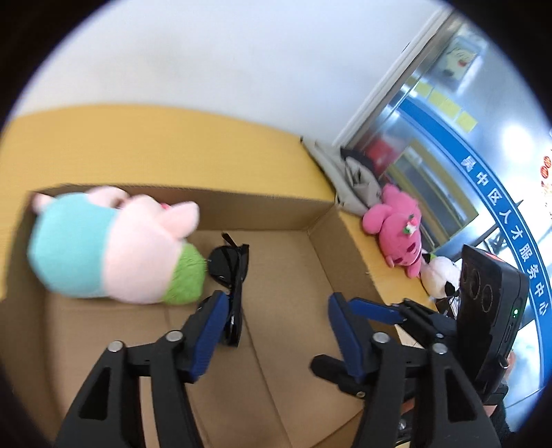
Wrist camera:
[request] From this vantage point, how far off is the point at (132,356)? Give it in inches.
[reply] 2.4 inches
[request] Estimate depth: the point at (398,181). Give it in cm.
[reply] 75.7 centimetres
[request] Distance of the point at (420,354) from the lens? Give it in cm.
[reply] 6.3 centimetres
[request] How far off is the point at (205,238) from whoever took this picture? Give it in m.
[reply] 0.282 metres
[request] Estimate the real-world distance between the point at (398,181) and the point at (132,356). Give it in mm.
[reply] 943 millimetres
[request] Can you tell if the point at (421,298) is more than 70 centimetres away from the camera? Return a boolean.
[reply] false
